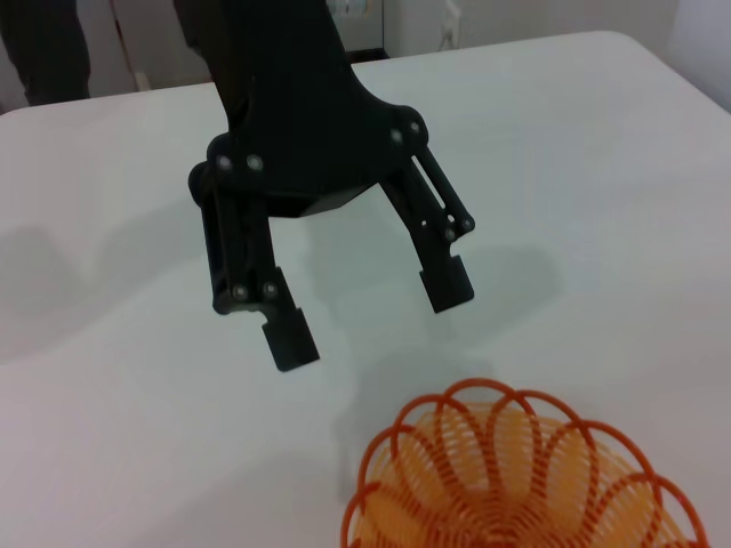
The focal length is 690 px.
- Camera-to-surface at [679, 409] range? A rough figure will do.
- 371 millimeters
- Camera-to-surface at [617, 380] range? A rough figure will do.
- 384 millimeters
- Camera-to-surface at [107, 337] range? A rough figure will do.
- 403 millimeters
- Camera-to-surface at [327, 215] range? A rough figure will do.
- 487 millimeters
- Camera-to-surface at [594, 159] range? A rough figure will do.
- 541 millimeters
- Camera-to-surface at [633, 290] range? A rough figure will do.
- 436 millimeters
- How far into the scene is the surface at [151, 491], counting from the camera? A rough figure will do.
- 332 millimeters
